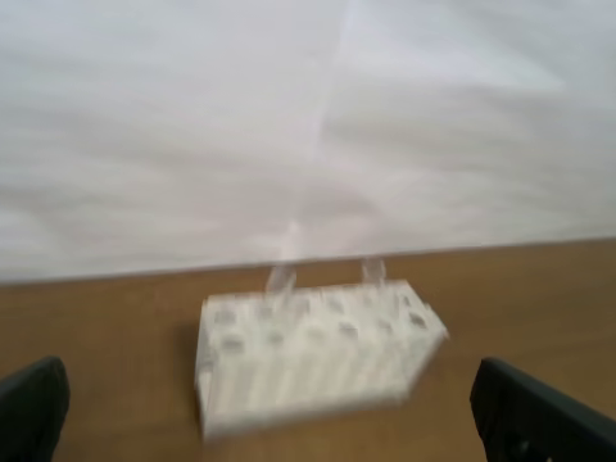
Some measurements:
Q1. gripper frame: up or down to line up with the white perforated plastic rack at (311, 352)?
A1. Move down.

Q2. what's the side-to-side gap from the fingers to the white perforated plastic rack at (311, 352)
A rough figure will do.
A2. Something like 2 cm to the right.

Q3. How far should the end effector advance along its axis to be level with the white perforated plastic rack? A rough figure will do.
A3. Around 16 cm forward.

